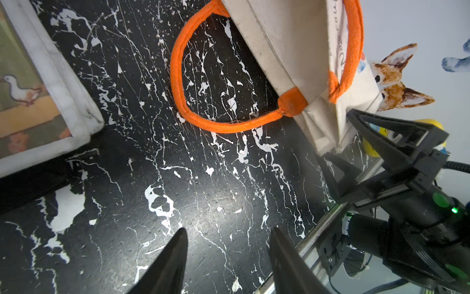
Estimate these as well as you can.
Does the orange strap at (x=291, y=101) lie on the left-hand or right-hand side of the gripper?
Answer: right
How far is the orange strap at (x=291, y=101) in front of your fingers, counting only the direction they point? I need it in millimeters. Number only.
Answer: 179
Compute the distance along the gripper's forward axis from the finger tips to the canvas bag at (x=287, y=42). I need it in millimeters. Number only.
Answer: 188
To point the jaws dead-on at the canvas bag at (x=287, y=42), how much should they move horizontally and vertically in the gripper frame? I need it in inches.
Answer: right 3.1 / up 4.0
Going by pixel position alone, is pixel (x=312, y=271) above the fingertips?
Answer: no
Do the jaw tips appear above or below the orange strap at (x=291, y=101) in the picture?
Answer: below
